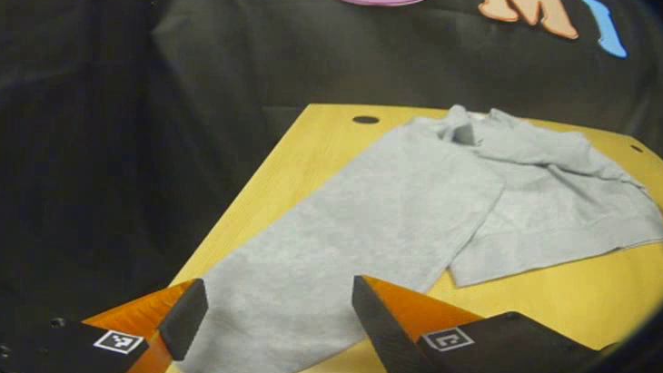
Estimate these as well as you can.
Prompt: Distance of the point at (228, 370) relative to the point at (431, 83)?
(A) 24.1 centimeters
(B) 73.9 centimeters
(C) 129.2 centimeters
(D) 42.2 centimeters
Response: (B)

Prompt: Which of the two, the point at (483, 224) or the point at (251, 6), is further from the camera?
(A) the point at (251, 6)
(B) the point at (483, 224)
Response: (A)

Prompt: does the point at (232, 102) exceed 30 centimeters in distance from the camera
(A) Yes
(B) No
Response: (A)

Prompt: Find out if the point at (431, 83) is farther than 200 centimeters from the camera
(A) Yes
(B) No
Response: (B)

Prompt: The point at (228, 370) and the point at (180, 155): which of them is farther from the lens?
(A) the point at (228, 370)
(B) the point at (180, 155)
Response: (B)

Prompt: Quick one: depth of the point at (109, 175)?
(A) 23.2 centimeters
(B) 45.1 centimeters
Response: (B)

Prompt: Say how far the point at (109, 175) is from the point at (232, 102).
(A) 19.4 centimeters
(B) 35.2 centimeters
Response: (B)

